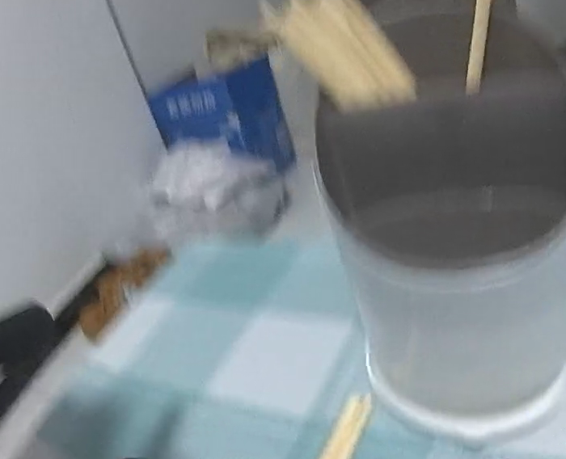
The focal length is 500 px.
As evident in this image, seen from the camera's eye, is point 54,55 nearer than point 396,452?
No

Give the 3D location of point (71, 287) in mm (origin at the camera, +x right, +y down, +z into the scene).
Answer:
(-531, 125, 1169)

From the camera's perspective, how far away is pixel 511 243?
158mm

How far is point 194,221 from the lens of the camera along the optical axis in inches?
45.95

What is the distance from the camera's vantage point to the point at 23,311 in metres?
0.17

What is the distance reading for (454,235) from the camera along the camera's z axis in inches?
6.72

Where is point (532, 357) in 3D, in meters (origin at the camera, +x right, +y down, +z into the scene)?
(0.099, 0.048, 0.176)

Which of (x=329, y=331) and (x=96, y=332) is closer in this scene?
(x=329, y=331)

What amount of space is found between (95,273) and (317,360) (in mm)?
1074

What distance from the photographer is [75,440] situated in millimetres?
272

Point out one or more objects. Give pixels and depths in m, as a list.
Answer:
- holder (470, 328): 0.167 m

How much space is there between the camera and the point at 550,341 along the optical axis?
175 mm

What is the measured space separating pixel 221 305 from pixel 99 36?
1.15 meters

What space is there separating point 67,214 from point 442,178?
1.14 metres

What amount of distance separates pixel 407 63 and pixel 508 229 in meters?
0.10

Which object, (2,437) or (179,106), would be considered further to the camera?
(179,106)

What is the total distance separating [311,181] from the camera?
1.45 m

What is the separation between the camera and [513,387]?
0.607ft
